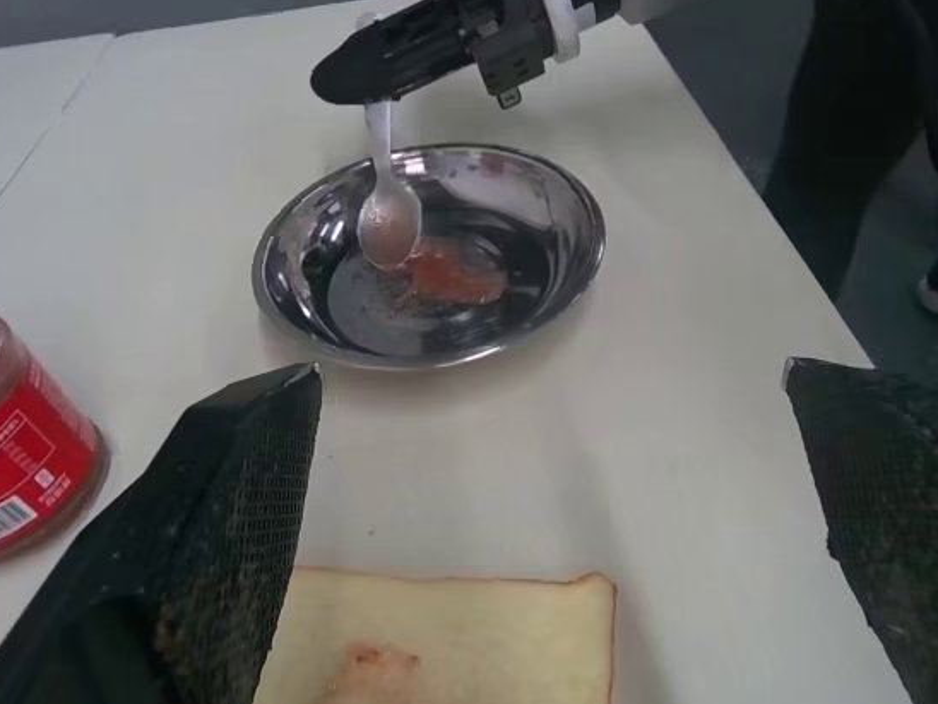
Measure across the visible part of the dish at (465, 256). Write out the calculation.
Actual span: about 13.7 cm
Opposite edges: (254, 256), (601, 256)
Span in the image = 601 - 254 = 347 px
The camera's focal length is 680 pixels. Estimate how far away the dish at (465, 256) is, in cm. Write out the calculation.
Depth = focal length * actual span / span in the image = 680 * 13.7 / 347 = 26.8 cm
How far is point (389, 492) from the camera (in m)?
0.22
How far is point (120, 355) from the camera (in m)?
0.27
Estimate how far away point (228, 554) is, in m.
0.07
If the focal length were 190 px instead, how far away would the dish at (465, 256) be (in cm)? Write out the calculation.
Depth = focal length * actual span / span in the image = 190 * 13.7 / 347 = 7.5 cm
